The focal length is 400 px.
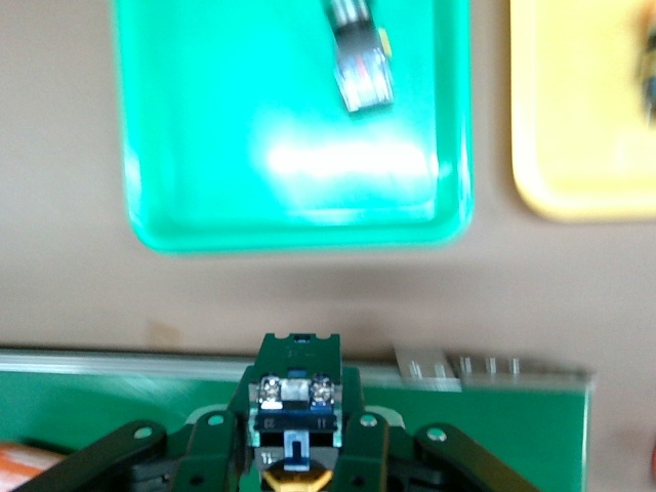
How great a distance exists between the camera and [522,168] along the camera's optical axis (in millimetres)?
263

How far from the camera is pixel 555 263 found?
0.948ft

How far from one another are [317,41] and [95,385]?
0.943 ft

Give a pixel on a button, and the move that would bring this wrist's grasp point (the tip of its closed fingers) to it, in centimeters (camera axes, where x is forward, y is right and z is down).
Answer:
[295,388], offset (-4.2, 0.0, -1.6)

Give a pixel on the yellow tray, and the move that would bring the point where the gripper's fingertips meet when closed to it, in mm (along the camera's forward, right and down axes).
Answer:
[575,154], offset (118, 186, -127)

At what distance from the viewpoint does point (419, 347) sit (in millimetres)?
301

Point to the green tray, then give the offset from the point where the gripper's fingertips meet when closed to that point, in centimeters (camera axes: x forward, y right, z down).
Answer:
[297,204], offset (14.2, -1.4, -9.3)

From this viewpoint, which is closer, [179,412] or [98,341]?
[179,412]

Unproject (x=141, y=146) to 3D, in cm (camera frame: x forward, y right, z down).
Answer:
(29.9, -14.3, -7.7)

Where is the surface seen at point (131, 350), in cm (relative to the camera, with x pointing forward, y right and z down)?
(33.3, -16.8, 8.7)

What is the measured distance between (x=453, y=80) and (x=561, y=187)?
0.352 feet

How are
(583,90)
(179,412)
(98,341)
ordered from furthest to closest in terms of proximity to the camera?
(98,341) → (583,90) → (179,412)

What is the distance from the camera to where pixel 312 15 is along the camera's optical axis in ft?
0.965

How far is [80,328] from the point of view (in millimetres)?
337

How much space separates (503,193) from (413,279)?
9.1cm

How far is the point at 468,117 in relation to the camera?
0.268m

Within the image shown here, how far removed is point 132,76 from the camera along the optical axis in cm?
28.9

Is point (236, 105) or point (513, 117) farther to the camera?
point (236, 105)

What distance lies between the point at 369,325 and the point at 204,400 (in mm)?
130

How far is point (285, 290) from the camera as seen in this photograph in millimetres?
314
